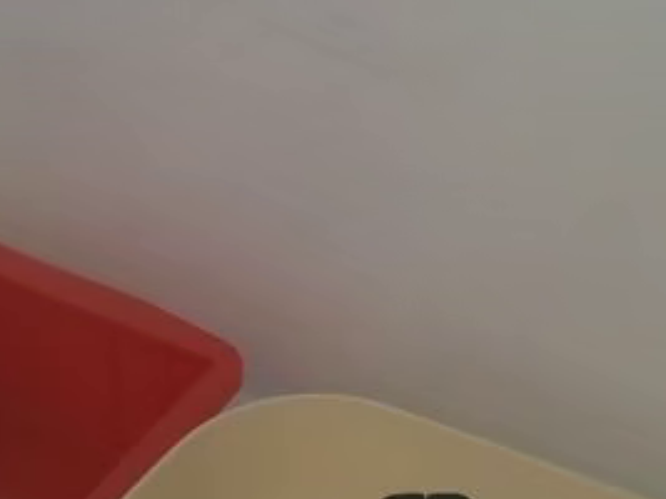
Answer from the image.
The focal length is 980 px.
pixel [367, 258] farther than pixel [175, 417] by (centimetres) = 6.8
pixel [190, 290] farther than pixel [11, 490] by (centimetres) = 6.1
which farther pixel [106, 96] or pixel [250, 455] = pixel [106, 96]
depth reading for pixel [1, 160] (centimetres) = 42.2
true distance pixel [11, 490] to pixel [190, 290] (centimetres) = 10.7
